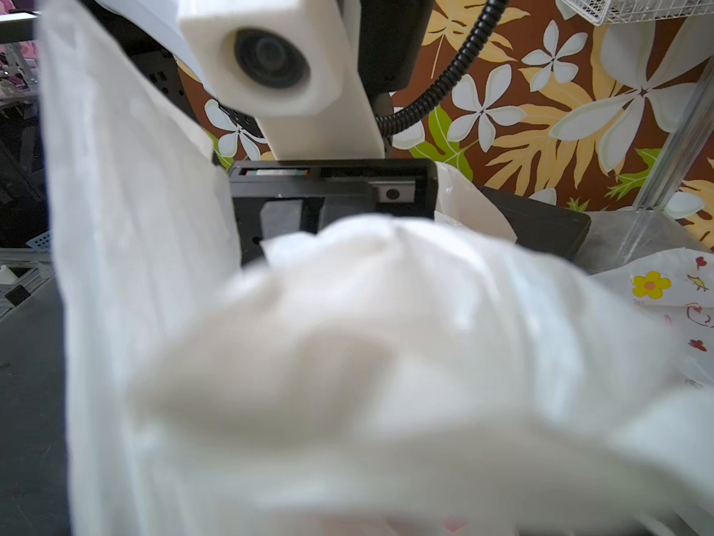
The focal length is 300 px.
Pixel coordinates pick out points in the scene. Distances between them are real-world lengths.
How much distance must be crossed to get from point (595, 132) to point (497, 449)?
72.5 cm

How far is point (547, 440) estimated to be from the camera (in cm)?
8.0

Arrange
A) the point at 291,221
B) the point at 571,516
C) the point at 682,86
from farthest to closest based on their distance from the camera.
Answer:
the point at 682,86 > the point at 291,221 > the point at 571,516

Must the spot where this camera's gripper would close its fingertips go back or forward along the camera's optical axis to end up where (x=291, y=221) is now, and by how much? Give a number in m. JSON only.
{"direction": "forward", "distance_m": 0.027}

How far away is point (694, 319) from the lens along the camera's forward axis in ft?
1.301

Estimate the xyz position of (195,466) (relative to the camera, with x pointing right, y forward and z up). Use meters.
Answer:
(-0.035, 0.064, -0.040)

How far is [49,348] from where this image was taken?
0.481 m

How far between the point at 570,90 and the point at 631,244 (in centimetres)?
27.9

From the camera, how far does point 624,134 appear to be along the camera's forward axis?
585mm

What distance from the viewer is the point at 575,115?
573 mm

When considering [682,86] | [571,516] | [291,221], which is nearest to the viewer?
[571,516]

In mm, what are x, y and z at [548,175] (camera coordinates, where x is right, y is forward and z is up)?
(409, 650, 184)

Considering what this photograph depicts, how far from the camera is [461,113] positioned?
0.590 meters

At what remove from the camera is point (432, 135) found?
24.42 inches

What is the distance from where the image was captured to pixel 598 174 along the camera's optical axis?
0.638m

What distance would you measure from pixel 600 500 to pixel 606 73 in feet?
2.278

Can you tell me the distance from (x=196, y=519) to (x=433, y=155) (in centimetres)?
67.3

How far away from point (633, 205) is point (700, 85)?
21.7cm

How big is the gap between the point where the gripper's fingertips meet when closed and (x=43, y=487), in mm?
463

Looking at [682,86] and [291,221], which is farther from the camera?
[682,86]

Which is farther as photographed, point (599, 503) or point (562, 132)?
point (562, 132)

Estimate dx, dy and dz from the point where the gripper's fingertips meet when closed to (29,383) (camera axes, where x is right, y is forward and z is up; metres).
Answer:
(-0.483, 0.340, -0.108)

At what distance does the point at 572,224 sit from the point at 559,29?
302mm

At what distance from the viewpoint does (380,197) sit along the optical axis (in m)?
0.136

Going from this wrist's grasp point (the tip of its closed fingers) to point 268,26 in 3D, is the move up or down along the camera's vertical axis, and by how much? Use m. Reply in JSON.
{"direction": "up", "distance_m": 0.102}

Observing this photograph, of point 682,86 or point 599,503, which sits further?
point 682,86

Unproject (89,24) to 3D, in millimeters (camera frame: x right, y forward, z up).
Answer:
(-55, 61, 47)
